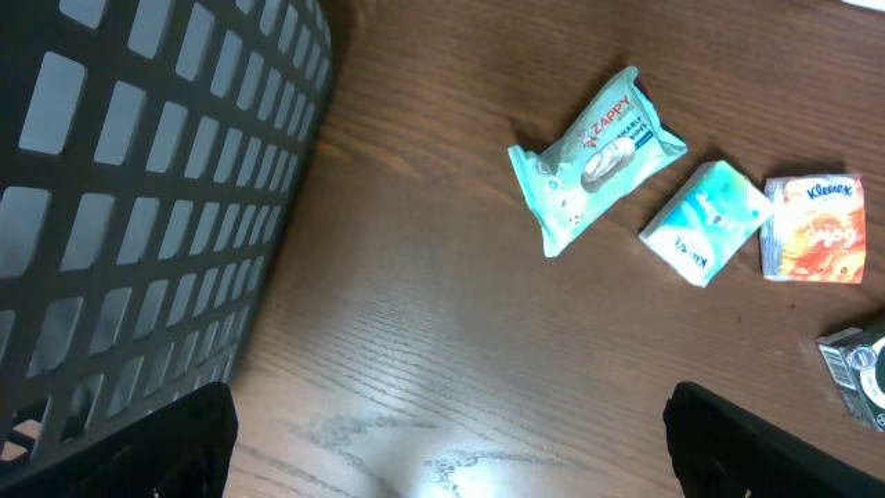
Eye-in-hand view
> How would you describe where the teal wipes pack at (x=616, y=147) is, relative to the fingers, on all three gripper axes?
From the current fingertip position, the teal wipes pack at (x=616, y=147) is reached by moving 11.3 cm to the right, 0.3 cm up and 22.5 cm forward.
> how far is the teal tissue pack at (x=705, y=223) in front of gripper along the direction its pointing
The remaining forward travel before the fingers are even with the teal tissue pack at (x=705, y=223) is 20.7 cm.
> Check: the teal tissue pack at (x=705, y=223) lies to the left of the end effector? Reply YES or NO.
NO
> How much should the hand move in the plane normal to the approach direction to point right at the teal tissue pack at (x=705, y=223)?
The alignment correction needed for the teal tissue pack at (x=705, y=223) in the gripper's own frame is 17.5 cm to the right and 4.4 cm down.
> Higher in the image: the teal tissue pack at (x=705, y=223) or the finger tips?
In the image, the teal tissue pack at (x=705, y=223) appears higher than the finger tips.
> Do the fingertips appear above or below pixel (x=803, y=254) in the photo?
In the photo, the fingertips are below pixel (x=803, y=254).
